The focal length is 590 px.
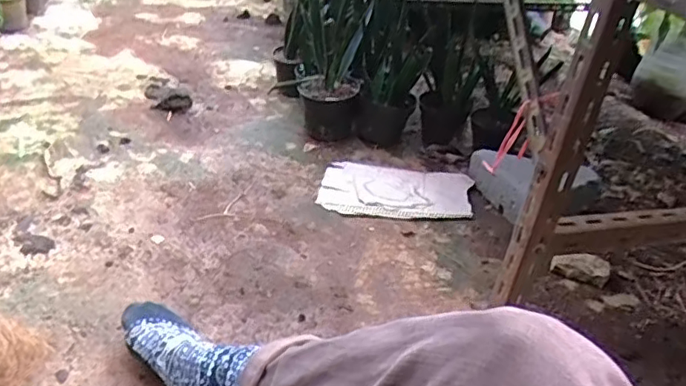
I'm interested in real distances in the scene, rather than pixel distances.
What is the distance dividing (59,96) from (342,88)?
2.413ft

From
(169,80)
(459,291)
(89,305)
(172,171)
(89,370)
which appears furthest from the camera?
(169,80)

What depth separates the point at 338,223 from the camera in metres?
1.129

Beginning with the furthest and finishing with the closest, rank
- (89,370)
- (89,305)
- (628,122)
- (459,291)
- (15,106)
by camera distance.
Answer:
(628,122), (15,106), (459,291), (89,305), (89,370)

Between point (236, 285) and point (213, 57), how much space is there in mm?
1061

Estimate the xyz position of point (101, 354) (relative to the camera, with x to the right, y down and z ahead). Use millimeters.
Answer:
(-336, 224, 817)

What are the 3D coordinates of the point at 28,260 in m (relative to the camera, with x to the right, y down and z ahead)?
(-0.511, 0.109, 0.956)

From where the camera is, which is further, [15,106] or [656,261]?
[15,106]

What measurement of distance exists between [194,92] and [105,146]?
35.3 centimetres

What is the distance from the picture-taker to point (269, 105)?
154.8 cm

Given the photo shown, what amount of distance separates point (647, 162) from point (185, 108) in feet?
4.169

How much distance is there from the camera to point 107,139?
1.325 meters

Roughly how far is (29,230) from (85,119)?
453 mm

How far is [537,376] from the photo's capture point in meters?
0.326

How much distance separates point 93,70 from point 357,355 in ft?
4.771

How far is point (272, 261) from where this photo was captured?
101.2cm

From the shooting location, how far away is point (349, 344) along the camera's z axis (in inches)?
20.05

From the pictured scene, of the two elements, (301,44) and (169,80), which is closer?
(301,44)

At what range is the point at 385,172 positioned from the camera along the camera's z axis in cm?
129.2

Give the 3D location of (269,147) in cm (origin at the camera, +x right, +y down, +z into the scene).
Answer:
(-16.8, -10.5, 135.0)

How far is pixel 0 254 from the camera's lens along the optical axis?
0.961 meters

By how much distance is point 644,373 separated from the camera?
0.859 m

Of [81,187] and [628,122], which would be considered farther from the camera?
[628,122]
